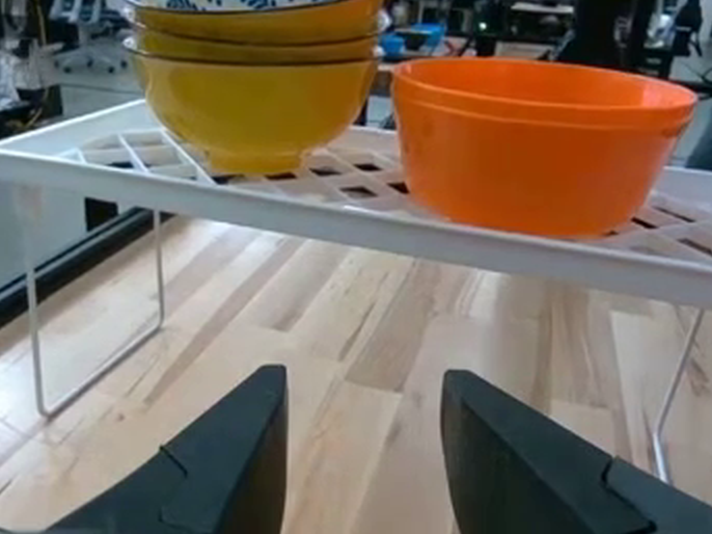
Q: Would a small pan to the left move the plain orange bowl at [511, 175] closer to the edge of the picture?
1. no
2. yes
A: 2.
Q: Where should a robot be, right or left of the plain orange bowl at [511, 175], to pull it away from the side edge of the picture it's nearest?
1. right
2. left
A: 2.
